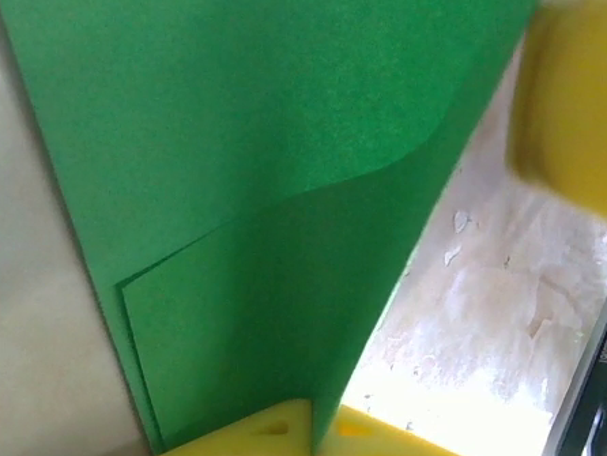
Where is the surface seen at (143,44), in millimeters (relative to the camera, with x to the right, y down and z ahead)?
(-19, -22, 65)

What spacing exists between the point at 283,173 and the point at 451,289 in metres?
0.085

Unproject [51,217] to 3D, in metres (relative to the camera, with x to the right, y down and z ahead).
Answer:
(-0.030, -0.001, 0.063)

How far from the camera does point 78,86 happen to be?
62mm

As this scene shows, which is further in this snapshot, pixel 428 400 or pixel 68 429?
pixel 428 400

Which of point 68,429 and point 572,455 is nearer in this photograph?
point 68,429

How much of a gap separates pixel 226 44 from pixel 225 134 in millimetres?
12

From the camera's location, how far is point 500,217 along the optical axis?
0.175 meters

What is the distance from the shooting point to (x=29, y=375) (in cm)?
6.3

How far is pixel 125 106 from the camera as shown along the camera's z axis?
6.6 cm

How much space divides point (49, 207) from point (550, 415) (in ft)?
0.840

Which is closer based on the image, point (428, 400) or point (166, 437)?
point (166, 437)

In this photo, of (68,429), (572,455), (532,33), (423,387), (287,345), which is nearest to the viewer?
(532,33)

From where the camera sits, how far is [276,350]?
0.292ft

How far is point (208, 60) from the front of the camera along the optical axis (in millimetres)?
72

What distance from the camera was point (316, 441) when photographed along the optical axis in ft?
0.242

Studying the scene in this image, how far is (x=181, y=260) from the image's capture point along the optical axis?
7.6 centimetres

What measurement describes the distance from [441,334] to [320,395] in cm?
6.6

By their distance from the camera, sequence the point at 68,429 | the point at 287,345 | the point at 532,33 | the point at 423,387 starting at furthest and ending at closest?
the point at 423,387
the point at 287,345
the point at 68,429
the point at 532,33

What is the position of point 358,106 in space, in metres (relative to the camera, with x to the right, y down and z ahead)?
(0.009, -0.020, 0.090)

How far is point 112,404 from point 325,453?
29mm

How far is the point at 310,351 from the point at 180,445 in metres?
0.028

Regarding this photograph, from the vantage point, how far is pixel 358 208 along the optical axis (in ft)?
0.305
